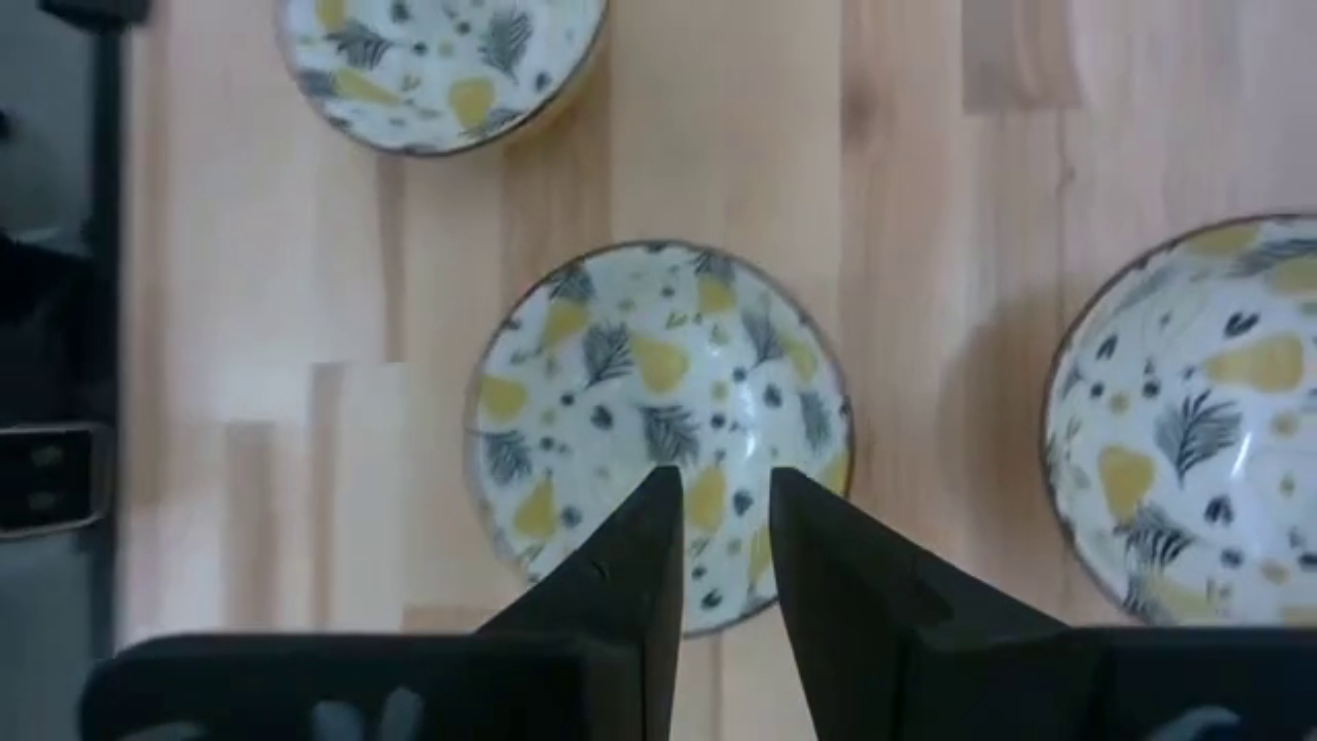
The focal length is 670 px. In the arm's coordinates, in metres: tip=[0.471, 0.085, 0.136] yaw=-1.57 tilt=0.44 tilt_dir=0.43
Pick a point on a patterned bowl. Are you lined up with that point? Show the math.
Patterned bowl: at (655, 363)
Where the gripper would land: (762, 441)
Error right in the picture: about -0.039 m
Error up in the picture: about 0.028 m
Picture right, in the arm's axes = (cos(yaw), sin(yaw)) = (cos(-1.57), sin(-1.57)) = (0.001, -1.000)
Picture up, in the arm's axes = (-sin(yaw), cos(yaw)) = (1.000, 0.001)
Move = error right * picture right + error up * picture up = -0.039 * (0.001, -1.000) + 0.028 * (1.000, 0.001) = (0.028, 0.039) m
New position = tip + move = (0.471, 0.085) + (0.028, 0.039) = (0.499, 0.124) m
Length of the move = sqrt(0.028^2 + 0.039^2) = 0.048 m
Lined up (within 0.02 m)? 0.048 >= 0.02, so no
